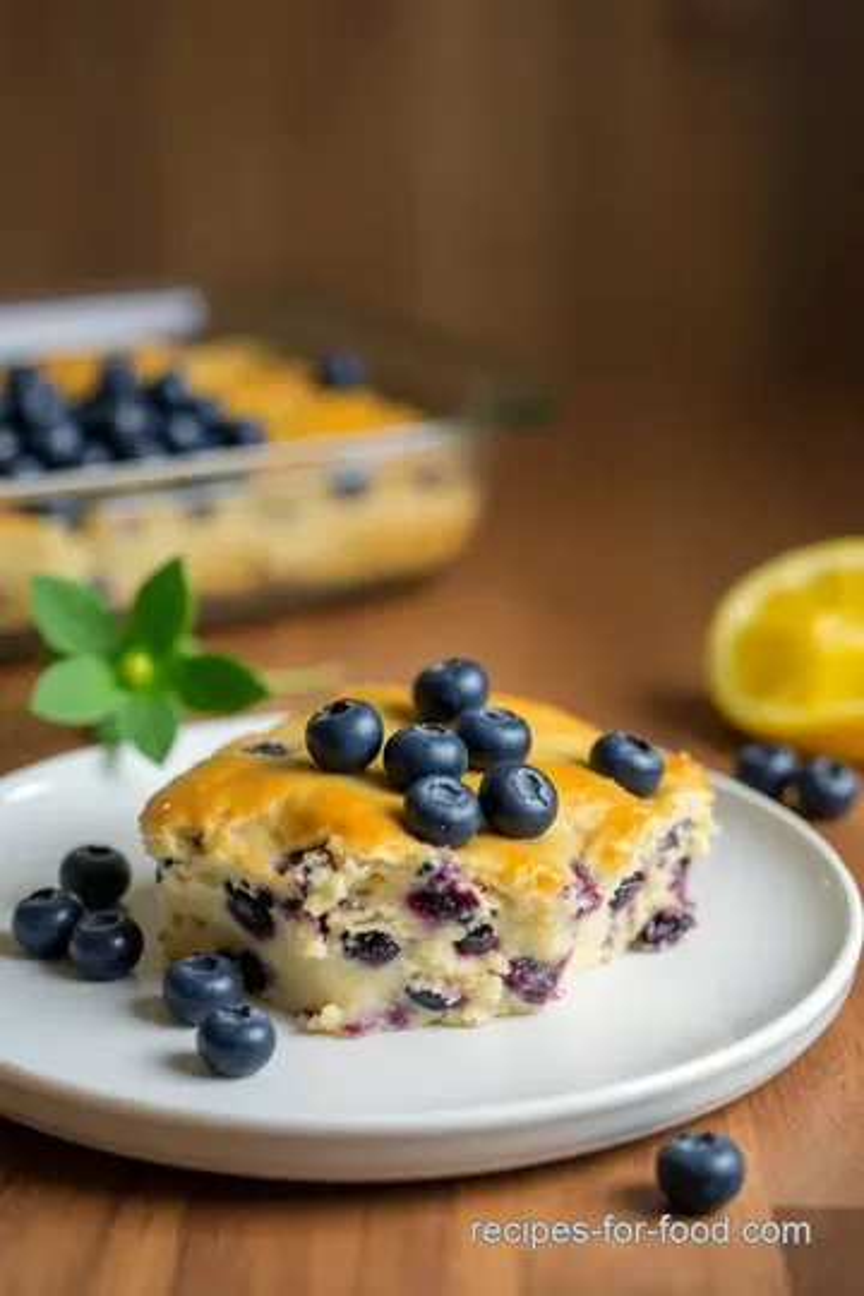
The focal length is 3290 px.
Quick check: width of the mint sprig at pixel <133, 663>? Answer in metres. about 0.047 m
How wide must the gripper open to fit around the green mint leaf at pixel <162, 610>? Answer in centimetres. about 1.2 cm
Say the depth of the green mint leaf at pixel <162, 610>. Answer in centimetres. about 64.2 cm
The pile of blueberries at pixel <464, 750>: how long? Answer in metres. about 0.060 m
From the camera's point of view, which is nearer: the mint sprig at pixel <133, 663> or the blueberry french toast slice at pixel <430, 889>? the blueberry french toast slice
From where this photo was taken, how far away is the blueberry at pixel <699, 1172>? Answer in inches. about 19.5 in
